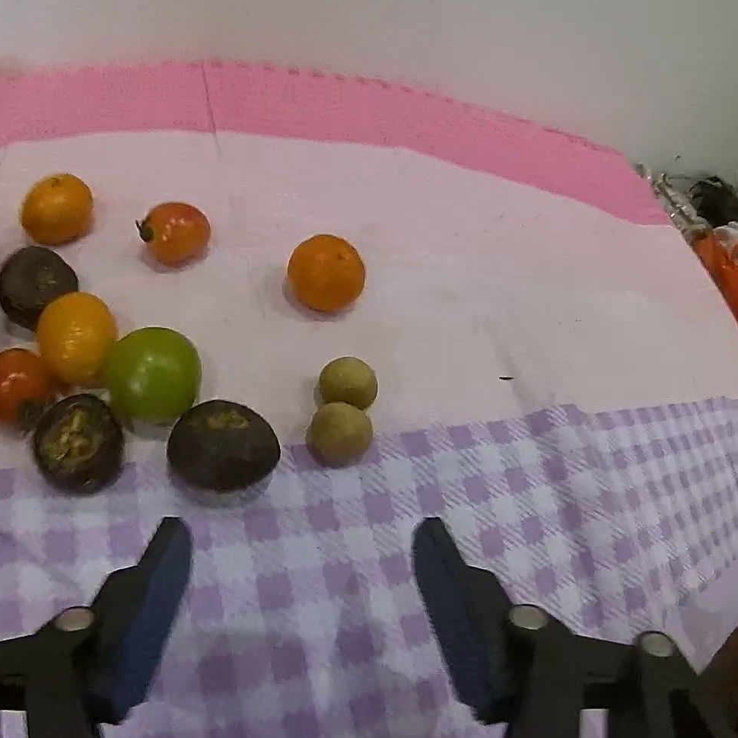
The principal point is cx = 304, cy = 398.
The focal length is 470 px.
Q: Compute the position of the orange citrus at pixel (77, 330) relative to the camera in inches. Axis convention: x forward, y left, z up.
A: [6.4, 3.4, 1.1]
